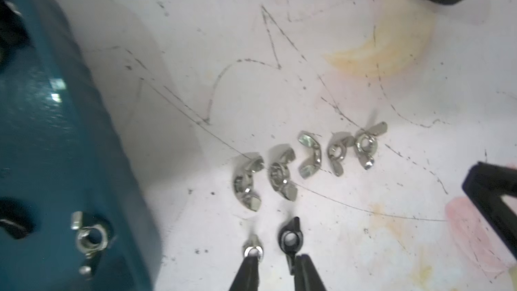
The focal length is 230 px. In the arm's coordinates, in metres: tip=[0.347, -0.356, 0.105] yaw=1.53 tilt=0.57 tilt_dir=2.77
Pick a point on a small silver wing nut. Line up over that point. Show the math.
Small silver wing nut: at (253, 247)
Spot straight below the gripper: (253, 215)
Offset right in the image ≈ 0.000 m
Offset up in the image ≈ -0.024 m
Image right, in the arm's axes = (cos(yaw), sin(yaw)) = (cos(1.53), sin(1.53)) = (0.041, 0.999)
Image up, in the arm's axes = (-sin(yaw), cos(yaw)) = (-0.999, 0.041)
Move = offset right × image right + offset up × image up = 0.000 × (0.041, 0.999) + (-0.024) × (-0.999, 0.041) = (0.024, -0.001) m
Target = tip + move = (0.347, -0.356) + (0.024, -0.001) = (0.371, -0.357) m
Length of the move = √(0.024² + (-0.001)²) = 0.024 m
Lined up before moving (within 0.02 m)? 0.024 ≥ 0.02, so no
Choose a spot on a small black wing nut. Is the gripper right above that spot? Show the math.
Small black wing nut: at (291, 240)
Spot straight below the gripper: (253, 215)
Offset right in the image ≈ 0.031 m
Offset up in the image ≈ -0.021 m
Image right, in the arm's axes = (cos(yaw), sin(yaw)) = (cos(1.53), sin(1.53)) = (0.041, 0.999)
Image up, in the arm's axes = (-sin(yaw), cos(yaw)) = (-0.999, 0.041)
Move = offset right × image right + offset up × image up = 0.031 × (0.041, 0.999) + (-0.021) × (-0.999, 0.041) = (0.022, 0.030) m
Target = tip + move = (0.347, -0.356) + (0.022, 0.030) = (0.369, -0.326) m
Length of the move = √(0.022² + 0.030²) = 0.037 m
Lined up (within 0.02 m)? 0.037 ≥ 0.02, so no
